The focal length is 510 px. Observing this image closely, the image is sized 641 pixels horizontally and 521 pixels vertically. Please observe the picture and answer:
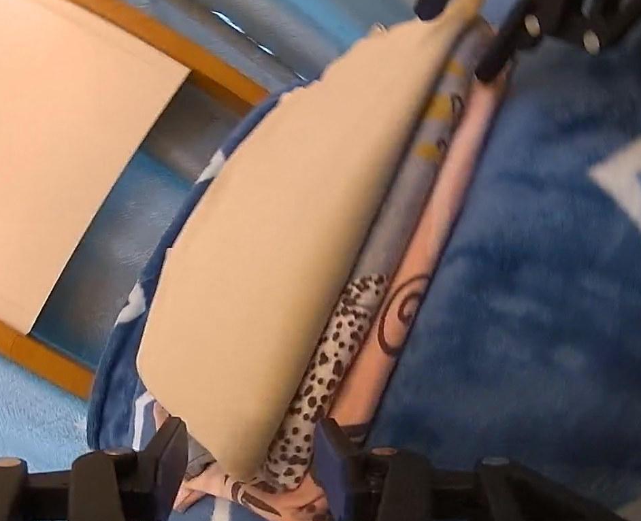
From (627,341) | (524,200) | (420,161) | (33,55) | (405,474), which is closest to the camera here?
(405,474)

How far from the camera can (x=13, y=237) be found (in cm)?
41.8

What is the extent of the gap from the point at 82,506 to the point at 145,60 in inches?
18.84

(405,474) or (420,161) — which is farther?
(420,161)

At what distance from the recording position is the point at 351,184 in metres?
0.201

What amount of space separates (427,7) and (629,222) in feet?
0.459

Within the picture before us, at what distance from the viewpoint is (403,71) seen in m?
0.223

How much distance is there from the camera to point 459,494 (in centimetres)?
8.9

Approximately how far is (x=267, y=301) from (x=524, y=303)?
100mm

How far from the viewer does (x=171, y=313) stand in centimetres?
27.7

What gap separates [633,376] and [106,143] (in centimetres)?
46.8

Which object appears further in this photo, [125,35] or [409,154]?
[125,35]

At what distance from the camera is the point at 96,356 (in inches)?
19.07

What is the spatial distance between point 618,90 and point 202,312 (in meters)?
0.220

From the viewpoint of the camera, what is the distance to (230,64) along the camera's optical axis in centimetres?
48.7

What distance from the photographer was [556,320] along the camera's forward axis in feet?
0.490

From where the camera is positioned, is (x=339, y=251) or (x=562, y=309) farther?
(x=339, y=251)

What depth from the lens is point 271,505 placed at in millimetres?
182

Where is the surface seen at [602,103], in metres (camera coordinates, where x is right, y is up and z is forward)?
(0.117, 0.066, 0.178)

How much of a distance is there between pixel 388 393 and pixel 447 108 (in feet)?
0.402

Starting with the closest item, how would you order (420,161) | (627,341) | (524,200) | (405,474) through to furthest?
1. (405,474)
2. (627,341)
3. (524,200)
4. (420,161)

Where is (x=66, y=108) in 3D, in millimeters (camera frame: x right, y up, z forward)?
(-242, 155, 434)

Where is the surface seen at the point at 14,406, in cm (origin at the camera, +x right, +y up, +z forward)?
(-29.1, -13.7, 40.5)
